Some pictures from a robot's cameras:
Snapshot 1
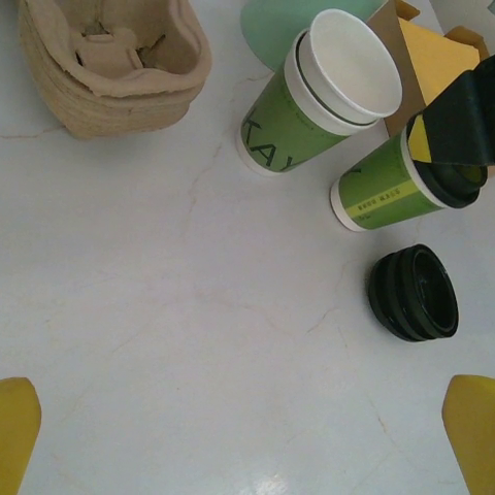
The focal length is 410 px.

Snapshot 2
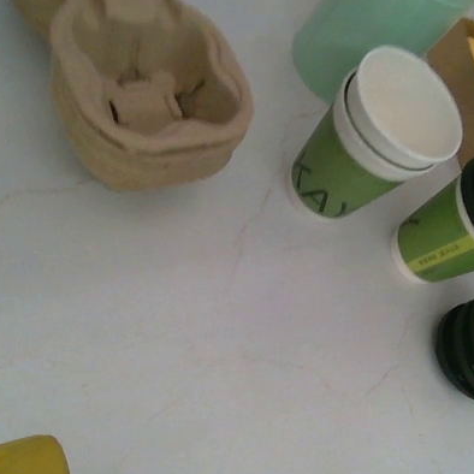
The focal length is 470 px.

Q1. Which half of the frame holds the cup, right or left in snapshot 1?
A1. Right.

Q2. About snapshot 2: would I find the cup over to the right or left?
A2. Right.

